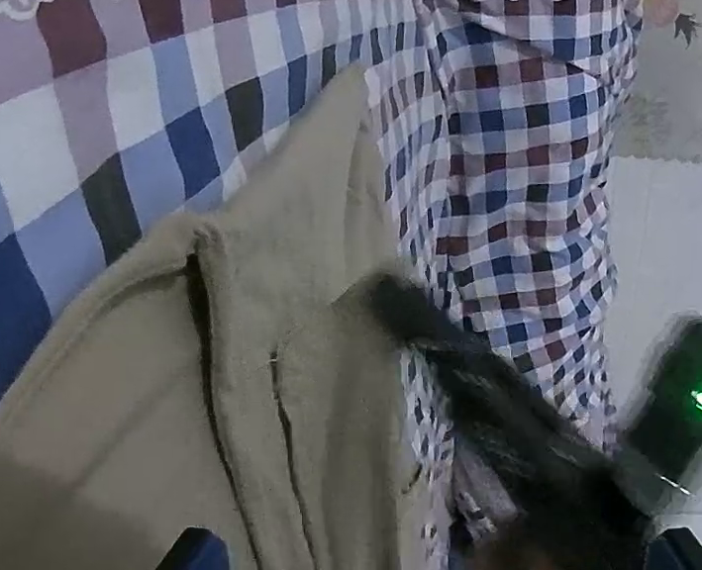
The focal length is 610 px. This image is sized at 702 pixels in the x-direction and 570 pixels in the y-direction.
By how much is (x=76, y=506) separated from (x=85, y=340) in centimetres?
3.7

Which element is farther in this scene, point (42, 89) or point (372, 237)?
point (372, 237)

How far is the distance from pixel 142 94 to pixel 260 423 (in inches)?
4.96

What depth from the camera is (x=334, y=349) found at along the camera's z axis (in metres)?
0.299

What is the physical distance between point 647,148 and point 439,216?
25.39 inches

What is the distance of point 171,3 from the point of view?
0.170 meters

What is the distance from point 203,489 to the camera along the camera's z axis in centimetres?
18.4

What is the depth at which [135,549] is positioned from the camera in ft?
0.466

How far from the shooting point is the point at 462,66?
58.6 centimetres

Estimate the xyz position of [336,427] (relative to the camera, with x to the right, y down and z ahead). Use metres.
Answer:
(-0.008, 0.071, 0.301)

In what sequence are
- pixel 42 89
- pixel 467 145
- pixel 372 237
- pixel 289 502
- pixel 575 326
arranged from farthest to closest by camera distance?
1. pixel 575 326
2. pixel 467 145
3. pixel 372 237
4. pixel 289 502
5. pixel 42 89

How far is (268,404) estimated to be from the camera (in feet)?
0.756

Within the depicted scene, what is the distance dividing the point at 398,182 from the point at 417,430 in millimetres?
246

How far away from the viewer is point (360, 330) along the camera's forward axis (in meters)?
0.333

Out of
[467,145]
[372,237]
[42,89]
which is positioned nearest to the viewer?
[42,89]

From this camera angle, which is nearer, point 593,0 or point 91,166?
point 91,166

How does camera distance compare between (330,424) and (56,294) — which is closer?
(56,294)

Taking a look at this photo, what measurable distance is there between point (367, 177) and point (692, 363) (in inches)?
8.75

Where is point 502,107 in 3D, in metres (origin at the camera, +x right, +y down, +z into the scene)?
(0.152, -0.188, 0.603)

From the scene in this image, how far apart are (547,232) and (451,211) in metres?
0.114

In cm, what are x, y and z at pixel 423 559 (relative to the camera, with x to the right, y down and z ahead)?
(7.9, 31.8, 65.2)

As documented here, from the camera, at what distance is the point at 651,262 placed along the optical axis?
46.48 inches

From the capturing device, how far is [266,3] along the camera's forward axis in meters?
0.233
